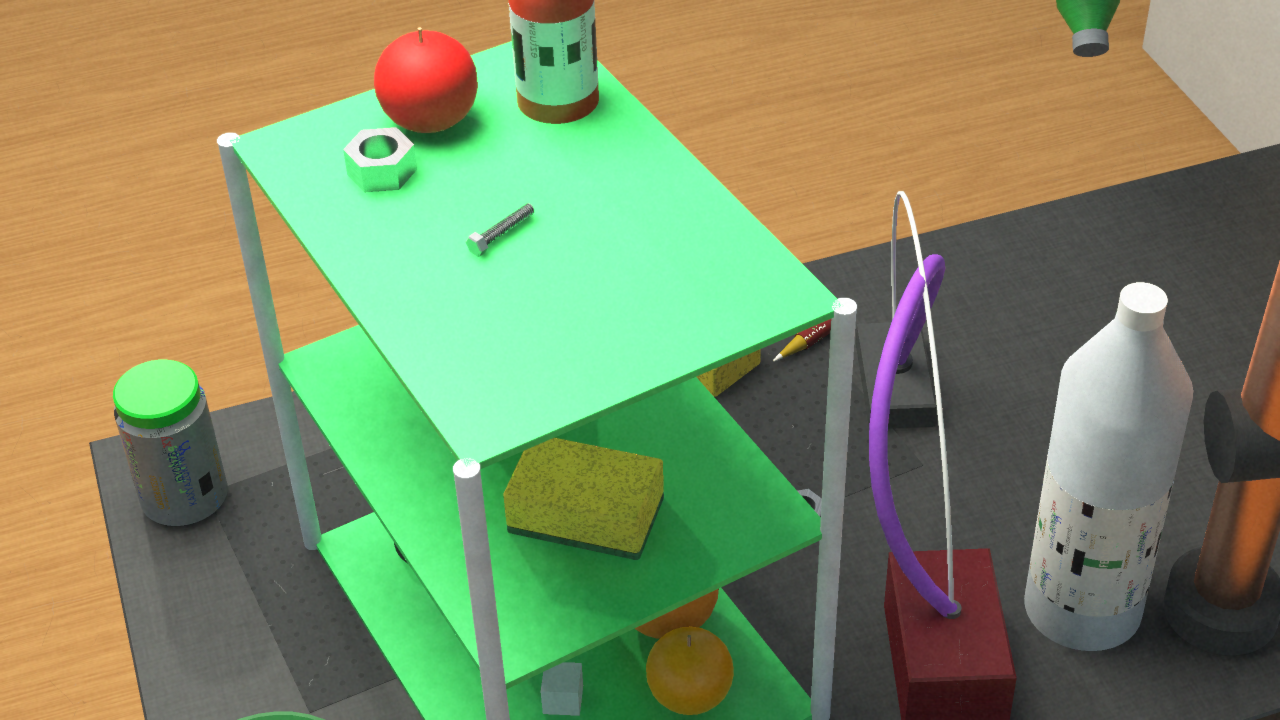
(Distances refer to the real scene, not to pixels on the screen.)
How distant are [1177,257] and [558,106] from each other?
73.8cm

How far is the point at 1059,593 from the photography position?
1.445 m

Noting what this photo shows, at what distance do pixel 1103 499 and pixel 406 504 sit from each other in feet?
1.555

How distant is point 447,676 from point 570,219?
409 millimetres

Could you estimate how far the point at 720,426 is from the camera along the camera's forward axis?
136.9 centimetres

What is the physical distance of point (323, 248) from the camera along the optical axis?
1.214 m

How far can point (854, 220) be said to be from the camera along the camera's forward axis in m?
3.030

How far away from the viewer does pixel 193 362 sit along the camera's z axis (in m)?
2.840

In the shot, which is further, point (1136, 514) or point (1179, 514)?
point (1179, 514)

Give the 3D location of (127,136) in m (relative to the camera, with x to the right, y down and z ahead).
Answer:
(-0.833, -0.363, 3.234)

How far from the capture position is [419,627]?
1.498m

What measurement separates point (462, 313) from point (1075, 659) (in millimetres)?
577

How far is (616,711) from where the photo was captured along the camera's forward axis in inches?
56.59

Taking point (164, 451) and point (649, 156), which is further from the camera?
point (164, 451)

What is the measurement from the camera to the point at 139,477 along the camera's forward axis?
1.551 metres

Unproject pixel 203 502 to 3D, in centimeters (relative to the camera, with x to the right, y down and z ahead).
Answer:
(-34.5, 11.3, 157.3)

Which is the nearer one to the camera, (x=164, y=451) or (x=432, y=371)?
(x=432, y=371)
